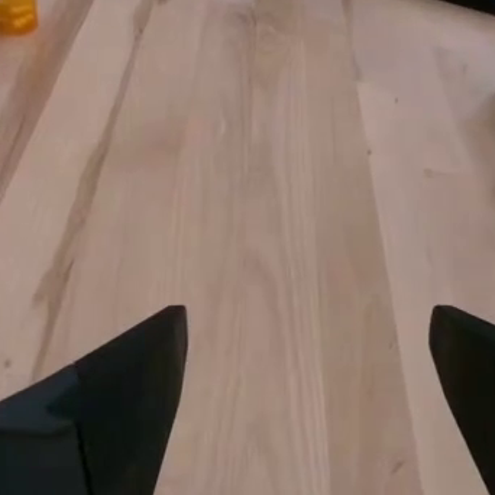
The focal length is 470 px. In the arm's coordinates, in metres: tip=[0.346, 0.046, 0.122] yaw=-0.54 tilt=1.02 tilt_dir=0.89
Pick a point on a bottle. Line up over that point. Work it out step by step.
Bottle: pixel (7, 10)
Where the gripper would land: (223, 456)
Error right in the picture ≈ -0.174 m
Error up in the picture ≈ 0.283 m
Picture right, in the arm's axes = (cos(yaw), sin(yaw)) = (cos(-0.54), sin(-0.54)) = (0.858, -0.514)
Picture up, in the arm's axes = (-sin(yaw), cos(yaw)) = (0.514, 0.858)
Move = error right · picture right + error up · picture up = -0.174 · (0.858, -0.514) + 0.283 · (0.514, 0.858) = (-0.004, 0.332) m
Target = tip + move = (0.346, 0.046) + (-0.004, 0.332) = (0.342, 0.378) m
Length of the move = √((-0.004)² + 0.332²) = 0.332 m
Lined up before the move (within 0.02 m)? 0.332 ≥ 0.02, so no
